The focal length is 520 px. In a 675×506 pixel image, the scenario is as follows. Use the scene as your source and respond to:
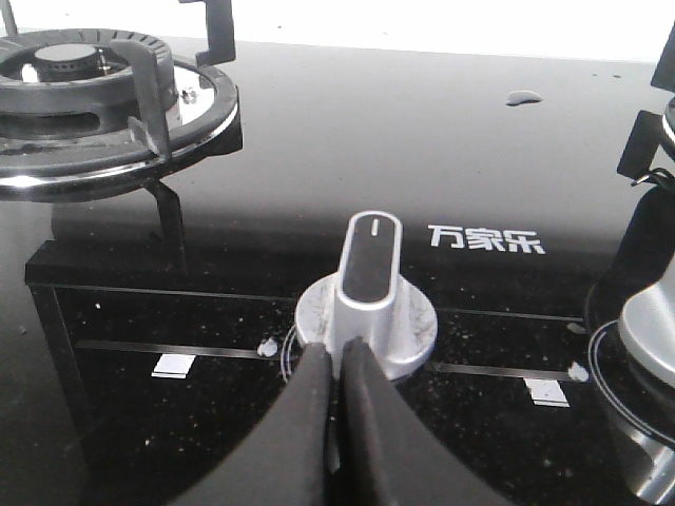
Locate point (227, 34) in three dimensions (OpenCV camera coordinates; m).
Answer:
(-0.078, -0.138, 0.366)

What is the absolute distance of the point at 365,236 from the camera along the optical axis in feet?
0.515

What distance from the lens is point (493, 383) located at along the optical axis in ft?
0.539

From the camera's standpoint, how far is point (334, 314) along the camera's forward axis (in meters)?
0.139

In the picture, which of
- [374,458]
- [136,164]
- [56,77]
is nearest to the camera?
[374,458]

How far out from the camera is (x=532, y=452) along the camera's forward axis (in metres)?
0.145

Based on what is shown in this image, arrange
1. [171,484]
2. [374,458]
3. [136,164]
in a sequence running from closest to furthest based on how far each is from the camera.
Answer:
[374,458] < [171,484] < [136,164]

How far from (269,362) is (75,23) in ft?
1.732

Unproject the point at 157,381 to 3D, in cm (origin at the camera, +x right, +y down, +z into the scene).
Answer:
(-5.6, 4.7, 16.3)

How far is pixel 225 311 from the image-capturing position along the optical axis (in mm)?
189

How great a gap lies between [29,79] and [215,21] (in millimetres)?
123

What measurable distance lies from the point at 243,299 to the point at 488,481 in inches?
4.03

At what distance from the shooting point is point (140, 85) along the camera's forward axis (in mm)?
250

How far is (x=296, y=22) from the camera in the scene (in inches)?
21.28

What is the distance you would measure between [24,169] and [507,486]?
253 millimetres

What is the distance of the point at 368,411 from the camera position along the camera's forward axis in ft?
0.247

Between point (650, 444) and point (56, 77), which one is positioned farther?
point (56, 77)

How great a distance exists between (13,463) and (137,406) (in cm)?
3.3

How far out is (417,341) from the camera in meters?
0.153

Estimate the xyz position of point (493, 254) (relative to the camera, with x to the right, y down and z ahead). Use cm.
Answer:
(6.6, 1.0, 22.2)

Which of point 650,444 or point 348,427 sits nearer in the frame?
point 348,427

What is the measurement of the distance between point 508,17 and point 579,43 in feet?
0.253

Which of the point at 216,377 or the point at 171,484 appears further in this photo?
the point at 216,377
